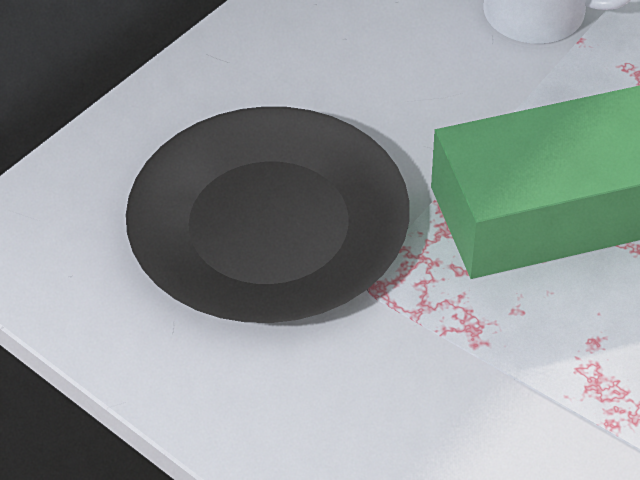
Q: how far is point (268,242) from the plate seen at (267,214) in real life
A: 2.5 centimeters
Q: Looking at this photo, what's the depth of the plate seen at (267,214)?
A: 103.0 centimeters
Q: Is point (589,342) further away from the camera than point (516,49)? True or false?
A: False
Q: Taking 50 centimeters as the threshold, is point (593,195) beyond it from the camera? True or false?
A: True
Q: I want to know how far point (498,133) is from the camera.
A: 99.8 centimeters
Q: Estimate the distance from the camera to point (261,125).
A: 107.1 centimeters
